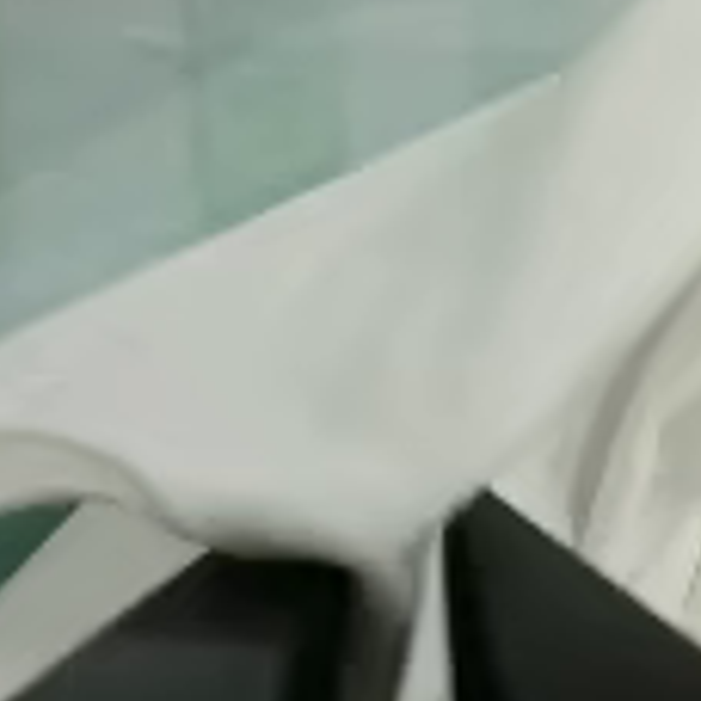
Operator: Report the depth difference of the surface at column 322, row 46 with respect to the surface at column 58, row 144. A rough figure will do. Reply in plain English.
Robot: I'd say 4cm.
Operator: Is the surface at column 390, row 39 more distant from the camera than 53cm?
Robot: No
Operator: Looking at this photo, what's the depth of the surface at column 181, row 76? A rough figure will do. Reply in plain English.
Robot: That's 28cm.
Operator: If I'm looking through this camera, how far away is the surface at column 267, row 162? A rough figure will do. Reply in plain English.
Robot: I'd say 29cm.
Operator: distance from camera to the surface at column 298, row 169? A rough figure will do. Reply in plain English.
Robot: Approximately 30cm.
